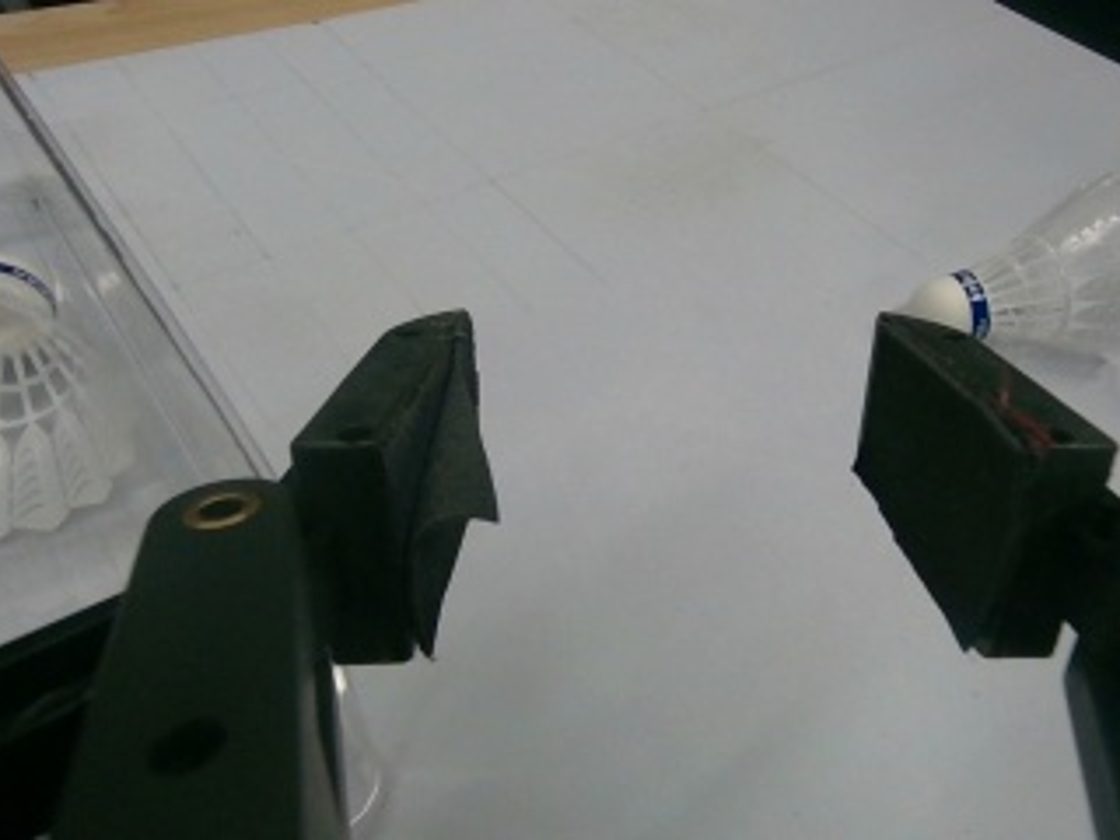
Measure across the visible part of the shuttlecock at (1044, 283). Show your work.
Actual size ≈ 5.1 cm
Opposite edges: (1017, 239), (1091, 358)
Apparent size = √((1091 − 1017)² + (358 − 239)²) = 140 px
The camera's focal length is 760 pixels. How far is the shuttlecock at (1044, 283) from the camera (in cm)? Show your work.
Depth = focal length × actual size / apparent size = 760 × 5.1 / 140 = 27.7 cm
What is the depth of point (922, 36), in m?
0.456
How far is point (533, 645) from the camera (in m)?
0.183
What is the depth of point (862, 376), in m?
0.260
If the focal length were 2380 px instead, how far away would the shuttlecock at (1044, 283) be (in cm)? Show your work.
Depth = focal length × actual size / apparent size = 2380 × 5.1 / 140 = 86.7 cm
